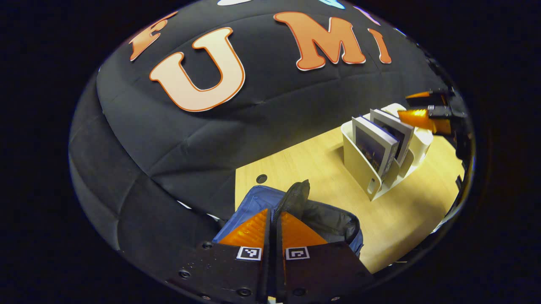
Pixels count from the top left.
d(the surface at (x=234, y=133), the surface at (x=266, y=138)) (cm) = 16
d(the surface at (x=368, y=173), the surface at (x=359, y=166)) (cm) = 5
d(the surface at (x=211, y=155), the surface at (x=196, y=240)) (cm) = 55
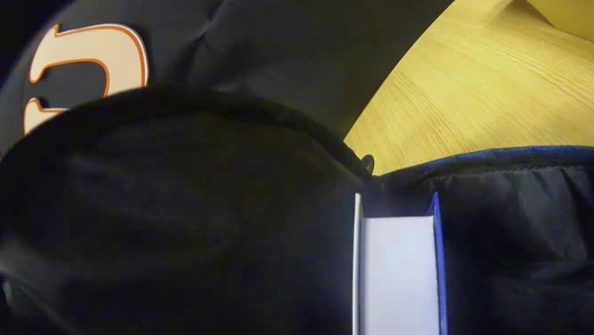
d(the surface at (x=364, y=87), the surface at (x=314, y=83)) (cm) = 9
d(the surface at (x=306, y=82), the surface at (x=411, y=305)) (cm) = 41
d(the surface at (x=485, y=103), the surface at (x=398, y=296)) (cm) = 26
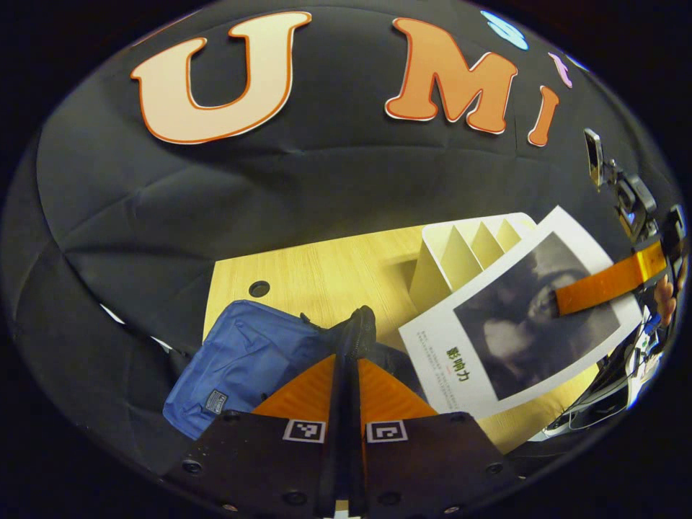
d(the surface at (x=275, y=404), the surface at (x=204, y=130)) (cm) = 45
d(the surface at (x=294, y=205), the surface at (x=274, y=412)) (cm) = 53
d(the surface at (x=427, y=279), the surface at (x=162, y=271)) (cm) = 69
